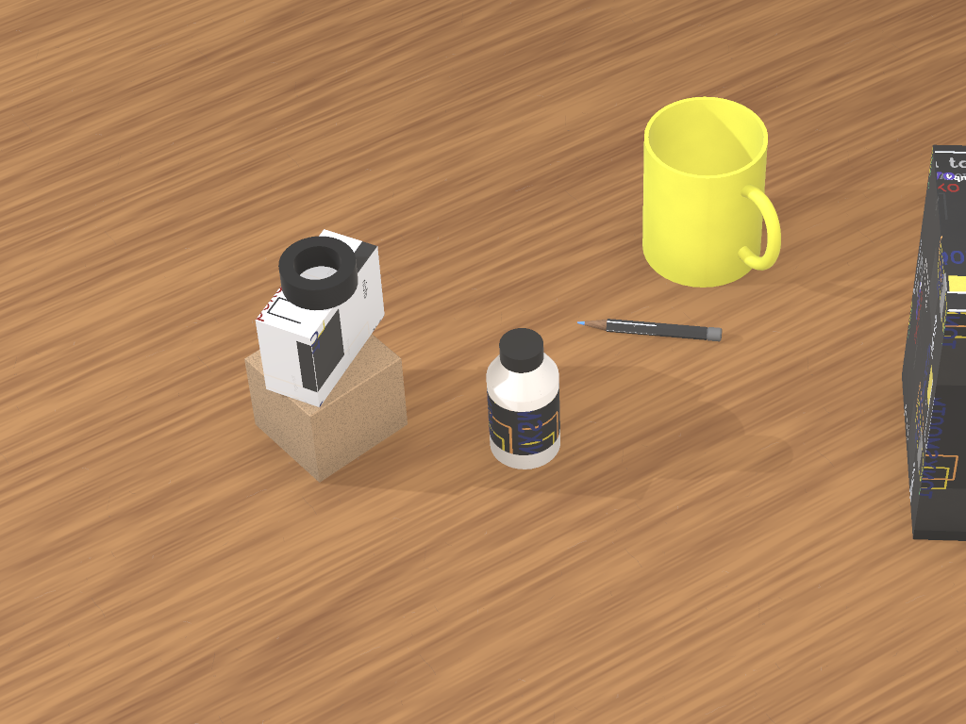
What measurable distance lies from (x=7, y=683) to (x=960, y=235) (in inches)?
26.69

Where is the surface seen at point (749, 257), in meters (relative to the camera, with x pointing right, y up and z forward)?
(0.197, 0.077, 1.717)

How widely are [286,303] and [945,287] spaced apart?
0.434 metres

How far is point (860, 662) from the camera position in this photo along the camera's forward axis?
1500 mm

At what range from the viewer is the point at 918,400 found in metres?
1.555

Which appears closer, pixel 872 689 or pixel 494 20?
pixel 872 689

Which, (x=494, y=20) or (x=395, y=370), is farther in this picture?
(x=494, y=20)

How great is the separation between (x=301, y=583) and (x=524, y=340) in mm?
222

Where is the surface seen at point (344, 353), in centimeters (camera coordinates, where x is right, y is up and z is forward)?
(-9.5, 0.6, 158.7)

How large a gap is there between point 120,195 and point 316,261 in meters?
0.326

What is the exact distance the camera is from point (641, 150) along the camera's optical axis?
6.062 feet

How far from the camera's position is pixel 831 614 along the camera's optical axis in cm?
152.7

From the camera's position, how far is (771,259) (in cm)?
169.1

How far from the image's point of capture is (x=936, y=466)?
4.953 ft

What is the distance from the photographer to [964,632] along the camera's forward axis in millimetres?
1513

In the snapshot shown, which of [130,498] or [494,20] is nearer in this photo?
[130,498]

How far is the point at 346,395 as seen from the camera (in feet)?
5.203
